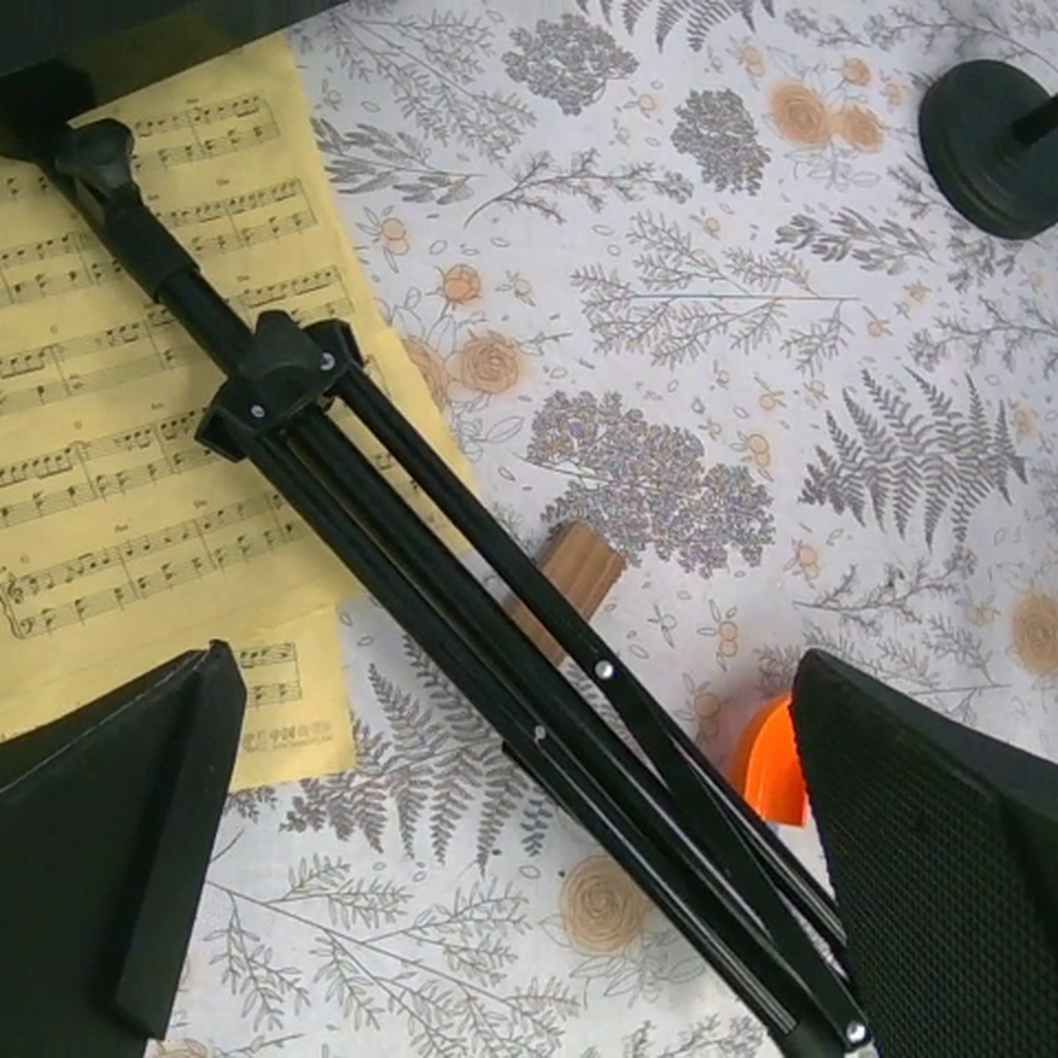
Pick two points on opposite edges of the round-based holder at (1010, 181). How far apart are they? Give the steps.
Physical span ≈ 10.8 cm
Opposite edges: (949, 71), (1048, 225)
Apparent span = √((1048 - 949)² + (225 - 71)²) = 183 px
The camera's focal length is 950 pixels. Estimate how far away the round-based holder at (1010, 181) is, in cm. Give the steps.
Distance from the camera = focal length × physical span / apparent span = 950 × 10.8 / 183 = 56.1 cm
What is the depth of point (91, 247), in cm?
37.6
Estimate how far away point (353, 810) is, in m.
0.369
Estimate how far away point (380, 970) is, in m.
0.361
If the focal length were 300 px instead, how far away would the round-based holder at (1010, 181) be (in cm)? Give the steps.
Distance from the camera = focal length × physical span / apparent span = 300 × 10.8 / 183 = 17.7 cm
